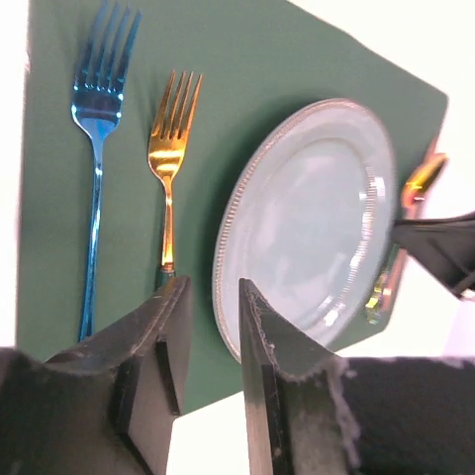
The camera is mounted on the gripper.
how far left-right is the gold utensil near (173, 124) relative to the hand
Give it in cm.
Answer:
Probably 2.6 centimeters left.
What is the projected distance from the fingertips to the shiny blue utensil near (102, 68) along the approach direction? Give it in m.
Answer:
Looks like 0.095 meters.
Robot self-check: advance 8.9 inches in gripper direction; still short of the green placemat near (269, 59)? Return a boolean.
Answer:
false
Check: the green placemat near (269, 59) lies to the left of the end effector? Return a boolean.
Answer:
false
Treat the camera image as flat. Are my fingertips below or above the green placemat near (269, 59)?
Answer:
The fingertips appear below the green placemat near (269, 59) in the camera image.
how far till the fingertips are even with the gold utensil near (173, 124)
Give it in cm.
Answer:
About 10.3 centimeters, forward only.
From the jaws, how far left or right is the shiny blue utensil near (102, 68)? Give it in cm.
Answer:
About 5.5 centimeters left, I think.
